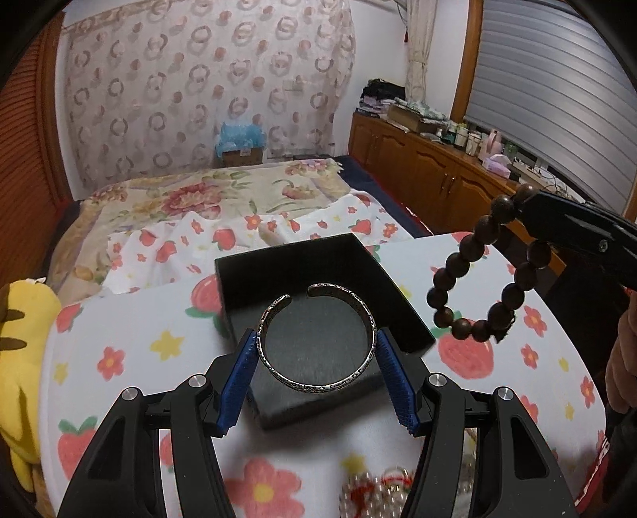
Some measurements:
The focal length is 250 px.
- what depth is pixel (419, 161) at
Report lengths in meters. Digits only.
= 1.407
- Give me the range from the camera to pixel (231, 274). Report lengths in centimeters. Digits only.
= 19.4
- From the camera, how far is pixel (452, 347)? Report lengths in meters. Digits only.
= 0.214
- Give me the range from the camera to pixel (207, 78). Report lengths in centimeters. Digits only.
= 121.3
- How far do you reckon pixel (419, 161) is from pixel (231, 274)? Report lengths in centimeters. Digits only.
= 159.5
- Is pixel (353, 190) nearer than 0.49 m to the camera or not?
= no
